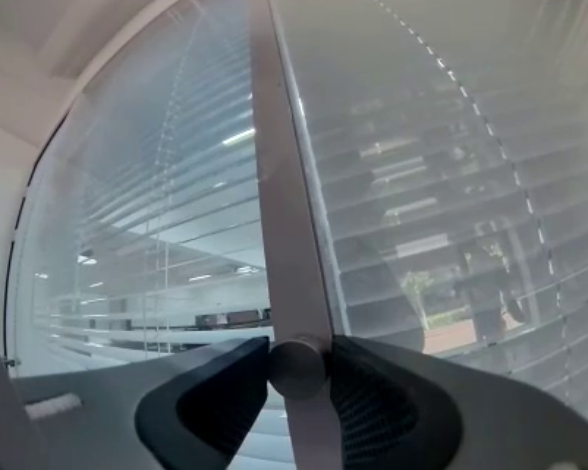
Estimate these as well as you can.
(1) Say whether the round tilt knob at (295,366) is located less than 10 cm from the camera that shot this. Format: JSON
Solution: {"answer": true}
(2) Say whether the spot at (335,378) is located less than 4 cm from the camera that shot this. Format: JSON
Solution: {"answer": false}
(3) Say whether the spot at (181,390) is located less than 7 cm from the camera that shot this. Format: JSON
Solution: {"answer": true}
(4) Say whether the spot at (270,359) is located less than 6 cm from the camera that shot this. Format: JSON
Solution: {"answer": false}
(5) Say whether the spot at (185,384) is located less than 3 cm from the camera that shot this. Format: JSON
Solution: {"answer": false}
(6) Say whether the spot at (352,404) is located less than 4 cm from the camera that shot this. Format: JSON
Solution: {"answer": false}
